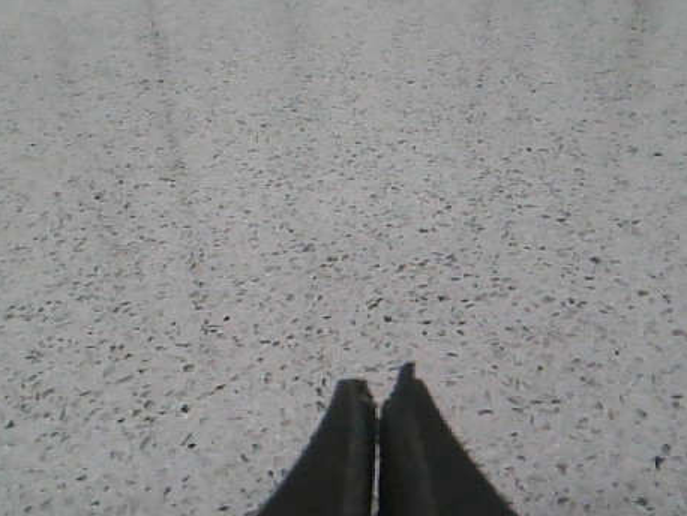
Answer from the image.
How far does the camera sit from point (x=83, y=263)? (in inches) 9.1
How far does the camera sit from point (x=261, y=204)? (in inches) 9.9
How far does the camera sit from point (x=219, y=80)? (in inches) 13.5
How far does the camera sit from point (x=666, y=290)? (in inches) 8.0
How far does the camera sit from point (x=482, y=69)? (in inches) 13.2
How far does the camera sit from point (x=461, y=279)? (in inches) 8.4
